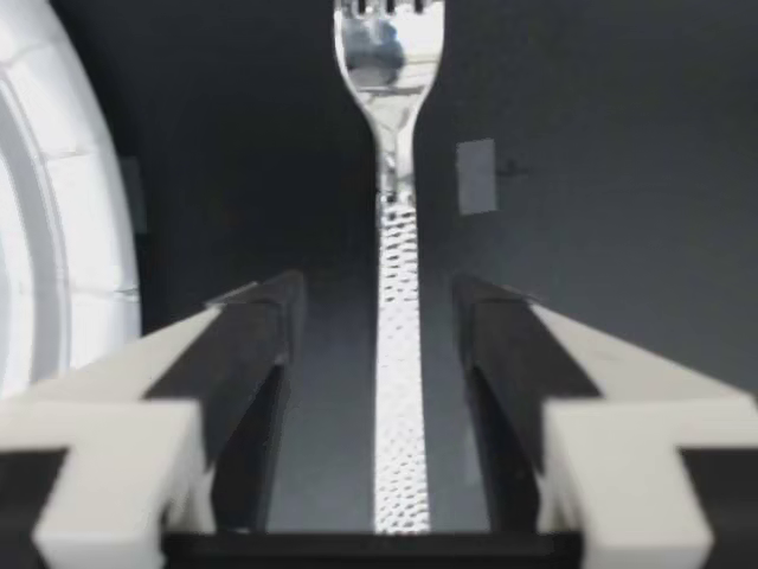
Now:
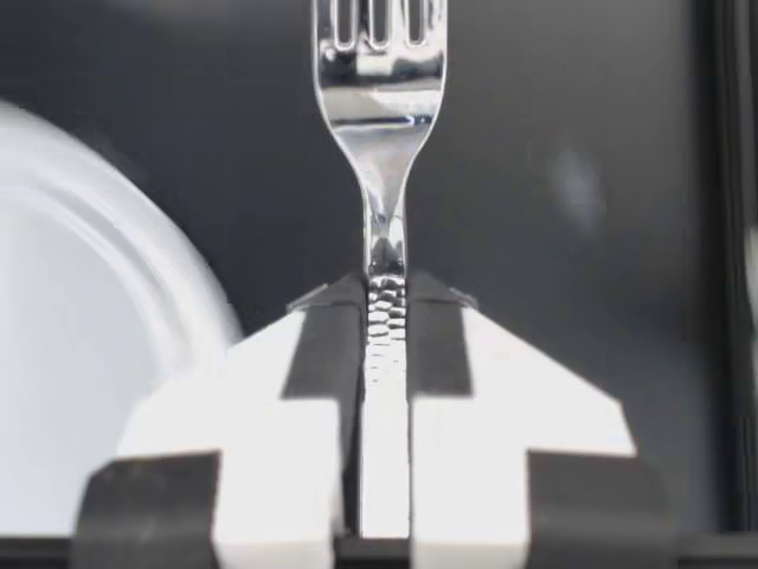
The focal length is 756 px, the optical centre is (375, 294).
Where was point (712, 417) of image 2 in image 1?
out of view
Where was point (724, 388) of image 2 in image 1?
out of view
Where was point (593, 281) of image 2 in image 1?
out of view
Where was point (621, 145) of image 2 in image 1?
out of view
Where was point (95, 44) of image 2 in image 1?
out of view
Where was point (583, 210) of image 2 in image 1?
out of view
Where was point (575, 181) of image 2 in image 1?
out of view
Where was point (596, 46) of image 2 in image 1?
out of view
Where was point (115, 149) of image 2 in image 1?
out of view
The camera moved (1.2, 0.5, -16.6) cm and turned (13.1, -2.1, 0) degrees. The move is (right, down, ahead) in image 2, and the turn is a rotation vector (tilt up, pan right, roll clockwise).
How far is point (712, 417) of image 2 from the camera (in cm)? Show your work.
Same point in image 1: out of view, so can't triangulate
Depth by eye ≈ 37.5 cm
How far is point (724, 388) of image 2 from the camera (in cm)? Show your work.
Same point in image 1: out of view, so can't triangulate
Depth by eye ≈ 37.3 cm
